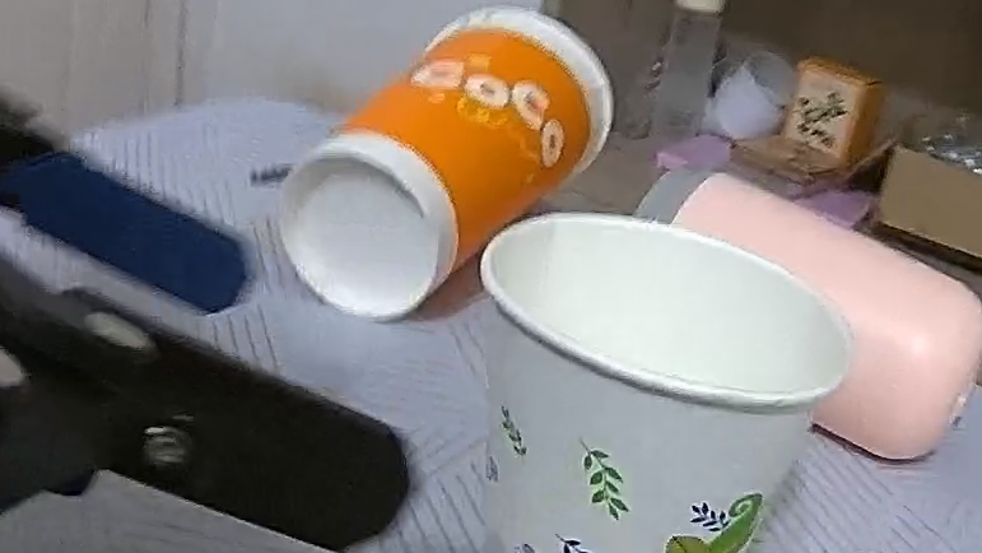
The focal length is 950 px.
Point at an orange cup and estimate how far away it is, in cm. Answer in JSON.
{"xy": [502, 108], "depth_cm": 32.8}
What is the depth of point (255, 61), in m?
1.37
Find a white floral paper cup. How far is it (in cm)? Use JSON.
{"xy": [594, 372], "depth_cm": 15.4}
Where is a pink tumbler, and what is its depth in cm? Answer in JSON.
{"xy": [920, 326], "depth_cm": 26.7}
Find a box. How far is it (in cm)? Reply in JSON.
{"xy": [962, 212], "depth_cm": 69.0}
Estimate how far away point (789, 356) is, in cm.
19.1
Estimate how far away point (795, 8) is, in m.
0.86
